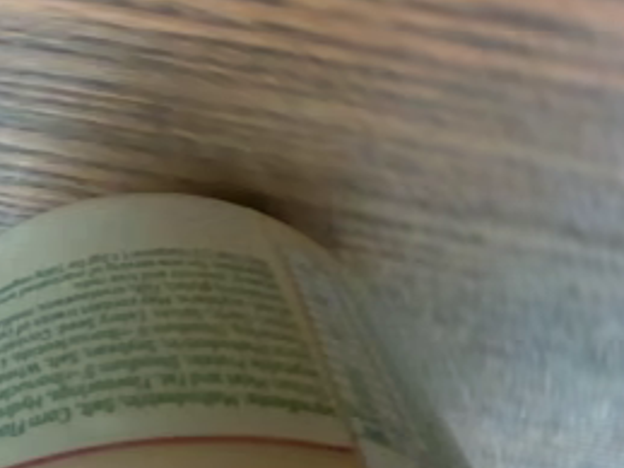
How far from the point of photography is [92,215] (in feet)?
0.314

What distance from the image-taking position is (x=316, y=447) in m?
0.066

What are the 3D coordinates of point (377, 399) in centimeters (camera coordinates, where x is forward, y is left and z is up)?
(7.8, -0.6, -1.6)

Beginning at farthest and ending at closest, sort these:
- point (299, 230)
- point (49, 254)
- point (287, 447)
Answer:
point (299, 230) → point (49, 254) → point (287, 447)

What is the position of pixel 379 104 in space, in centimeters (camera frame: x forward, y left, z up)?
(10.4, -0.8, 1.6)

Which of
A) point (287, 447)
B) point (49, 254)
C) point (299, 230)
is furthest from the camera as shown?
point (299, 230)

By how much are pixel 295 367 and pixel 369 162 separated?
0.040 m

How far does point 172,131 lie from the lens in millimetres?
103

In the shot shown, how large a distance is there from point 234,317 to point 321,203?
1.32 inches

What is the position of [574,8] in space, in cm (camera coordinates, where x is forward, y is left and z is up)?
(10.1, -3.0, 2.6)

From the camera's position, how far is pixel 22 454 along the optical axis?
0.197 ft

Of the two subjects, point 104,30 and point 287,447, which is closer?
point 287,447

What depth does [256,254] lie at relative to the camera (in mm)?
93

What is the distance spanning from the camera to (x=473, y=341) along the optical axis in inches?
4.70

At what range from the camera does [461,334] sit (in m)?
0.119

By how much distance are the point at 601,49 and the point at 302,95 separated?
3.5 centimetres

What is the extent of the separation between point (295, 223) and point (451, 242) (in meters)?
0.022

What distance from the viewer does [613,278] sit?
116 mm

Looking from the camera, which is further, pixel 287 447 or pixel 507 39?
pixel 507 39

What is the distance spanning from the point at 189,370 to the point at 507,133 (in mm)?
57

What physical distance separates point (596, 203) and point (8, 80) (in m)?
0.079

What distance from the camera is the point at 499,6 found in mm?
100

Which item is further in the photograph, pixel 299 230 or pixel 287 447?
pixel 299 230
